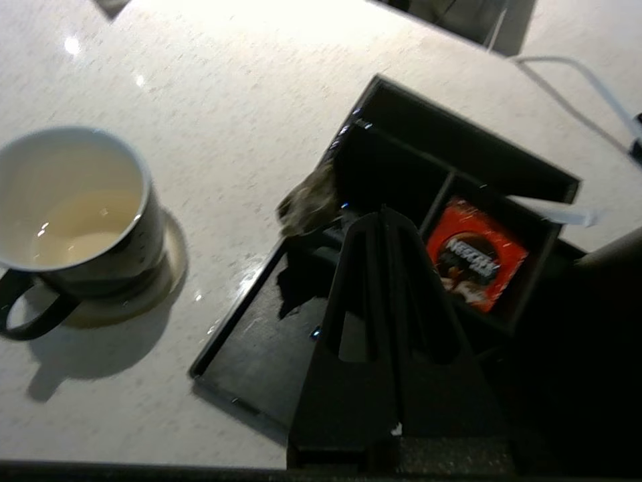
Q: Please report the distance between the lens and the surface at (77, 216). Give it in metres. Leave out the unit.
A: 0.296
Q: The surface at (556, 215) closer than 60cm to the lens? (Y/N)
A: Y
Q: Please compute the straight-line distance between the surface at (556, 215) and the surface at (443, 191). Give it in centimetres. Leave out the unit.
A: 7.5
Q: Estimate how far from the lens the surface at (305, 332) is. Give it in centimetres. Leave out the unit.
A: 30.5
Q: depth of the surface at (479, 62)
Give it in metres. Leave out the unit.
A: 0.460
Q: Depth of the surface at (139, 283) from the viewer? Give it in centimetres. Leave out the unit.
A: 28.3
